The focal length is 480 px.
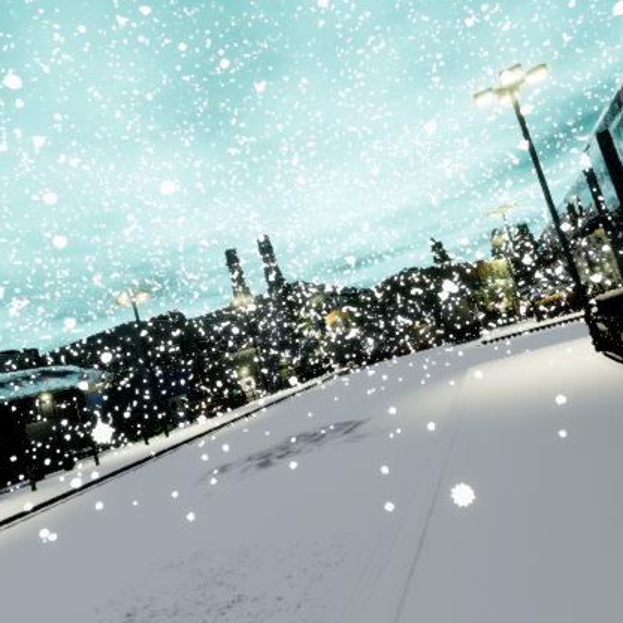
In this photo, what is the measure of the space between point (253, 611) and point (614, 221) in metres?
9.14

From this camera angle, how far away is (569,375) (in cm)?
1329

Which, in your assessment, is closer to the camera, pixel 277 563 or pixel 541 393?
pixel 277 563

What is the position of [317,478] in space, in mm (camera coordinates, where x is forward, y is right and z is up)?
(10959, 123, -3837)

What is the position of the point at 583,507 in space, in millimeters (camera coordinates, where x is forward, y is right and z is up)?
(5373, 3004, -2168)

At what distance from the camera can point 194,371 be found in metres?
48.0

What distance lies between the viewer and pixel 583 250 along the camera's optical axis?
49410 millimetres

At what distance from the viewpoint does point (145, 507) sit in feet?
43.1

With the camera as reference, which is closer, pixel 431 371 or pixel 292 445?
pixel 292 445

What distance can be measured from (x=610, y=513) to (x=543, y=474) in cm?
161

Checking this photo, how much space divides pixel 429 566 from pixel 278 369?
45036 mm

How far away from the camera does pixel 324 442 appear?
49.5 ft

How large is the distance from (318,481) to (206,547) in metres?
3.08

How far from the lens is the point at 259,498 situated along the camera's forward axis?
1069 cm

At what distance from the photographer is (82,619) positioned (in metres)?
6.79

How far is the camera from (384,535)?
6.57 meters

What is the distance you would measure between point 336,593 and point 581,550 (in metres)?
2.66

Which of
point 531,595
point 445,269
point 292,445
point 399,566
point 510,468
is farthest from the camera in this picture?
point 445,269

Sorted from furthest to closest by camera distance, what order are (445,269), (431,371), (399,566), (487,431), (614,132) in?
1. (445,269)
2. (431,371)
3. (487,431)
4. (614,132)
5. (399,566)

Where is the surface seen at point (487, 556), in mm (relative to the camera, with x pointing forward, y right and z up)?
(4868, 1773, -2474)

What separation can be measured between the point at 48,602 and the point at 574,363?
48.6ft

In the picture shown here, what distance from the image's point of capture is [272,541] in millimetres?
7765

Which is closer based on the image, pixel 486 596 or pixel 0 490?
pixel 486 596
